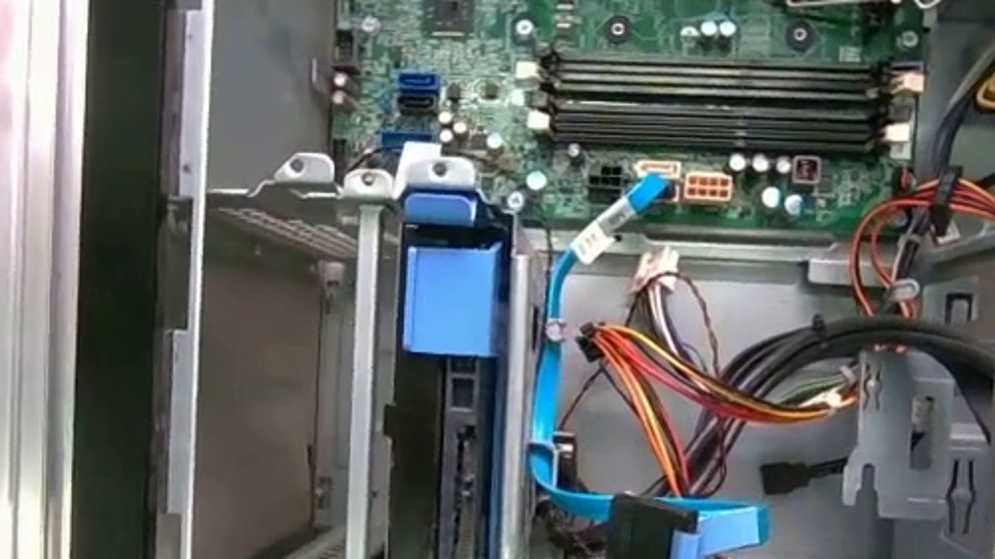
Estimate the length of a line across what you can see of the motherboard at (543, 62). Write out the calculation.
Actual size ≈ 23.5 cm
Opposite edges: (335, 62), (920, 62)
Size in the image = 920 - 335 = 585 px
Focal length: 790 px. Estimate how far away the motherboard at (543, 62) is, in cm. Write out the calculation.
Depth = focal length × actual size / size in the image = 790 × 23.5 / 585 = 31.7 cm
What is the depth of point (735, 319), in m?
0.34
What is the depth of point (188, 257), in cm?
18.8
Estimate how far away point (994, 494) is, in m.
0.18
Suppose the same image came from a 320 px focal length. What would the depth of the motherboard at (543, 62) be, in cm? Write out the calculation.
Depth = focal length × actual size / size in the image = 320 × 23.5 / 585 = 12.9 cm
